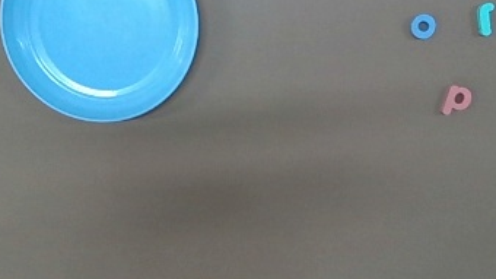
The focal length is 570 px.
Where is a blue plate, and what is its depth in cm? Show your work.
Location: (98, 8)
Edge pixels: (0, 21), (197, 21)
Apparent span = 197 - 0 = 197 px
Actual span ≈ 19.7 cm
Distance = focal length · actual span / apparent span = 570 · 19.7 / 197 = 57.0 cm
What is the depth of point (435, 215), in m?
0.613
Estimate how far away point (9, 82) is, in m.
0.594
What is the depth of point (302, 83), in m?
0.590
